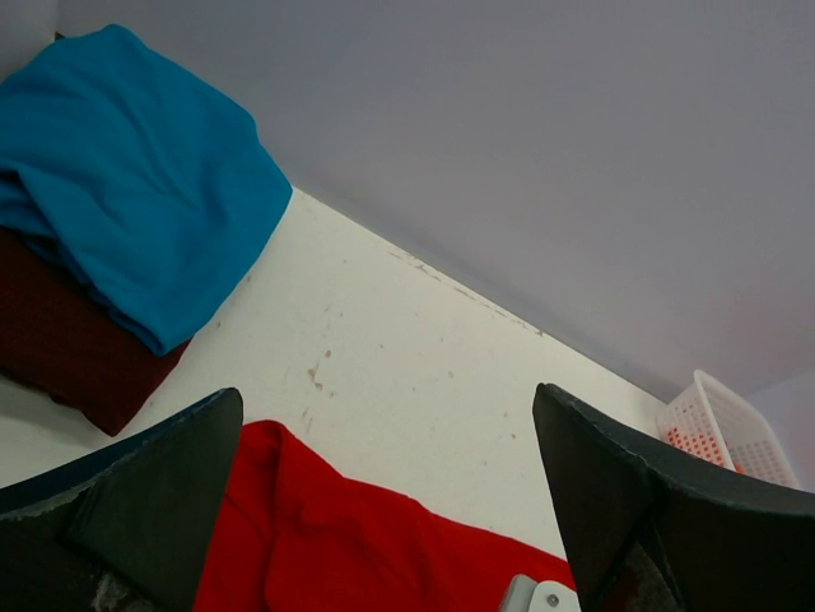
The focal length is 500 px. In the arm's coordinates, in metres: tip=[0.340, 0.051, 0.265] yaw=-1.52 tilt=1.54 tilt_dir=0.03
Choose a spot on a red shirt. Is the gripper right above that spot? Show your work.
Red shirt: at (369, 536)
Where the gripper would land: (153, 562)
Error right in the image ≈ 0.146 m
Error up in the image ≈ 0.036 m
Image right, in the arm's axes = (cos(yaw), sin(yaw)) = (cos(-1.52), sin(-1.52)) = (0.051, -0.999)
Image up, in the arm's axes = (-sin(yaw), cos(yaw)) = (0.999, 0.051)
Move = error right × image right + error up × image up = 0.146 × (0.051, -0.999) + 0.036 × (0.999, 0.051) = (0.043, -0.144) m
Goal = tip + move = (0.340, 0.051) + (0.043, -0.144) = (0.383, -0.093) m
Length of the move = √(0.043² + (-0.144)²) = 0.150 m
Lined up (within 0.02 m)? 0.150 ≥ 0.02, so no
